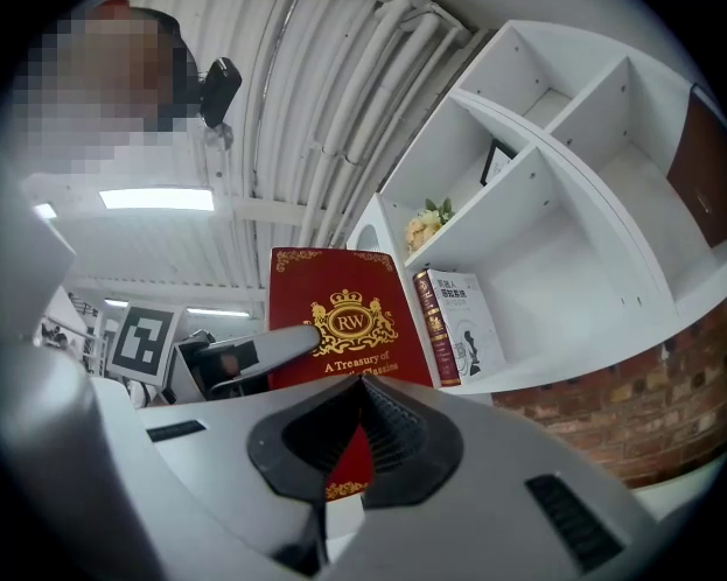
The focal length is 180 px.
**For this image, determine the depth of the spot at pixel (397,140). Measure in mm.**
roughly 938mm

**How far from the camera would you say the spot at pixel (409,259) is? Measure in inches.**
roughly 17.6in

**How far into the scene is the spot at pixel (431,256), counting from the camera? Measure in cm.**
roughly 41.9cm

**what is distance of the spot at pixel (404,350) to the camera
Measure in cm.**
roughly 18.9cm

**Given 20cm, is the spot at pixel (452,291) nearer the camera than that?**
no

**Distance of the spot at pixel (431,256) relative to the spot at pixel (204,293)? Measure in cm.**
roughly 381.2cm

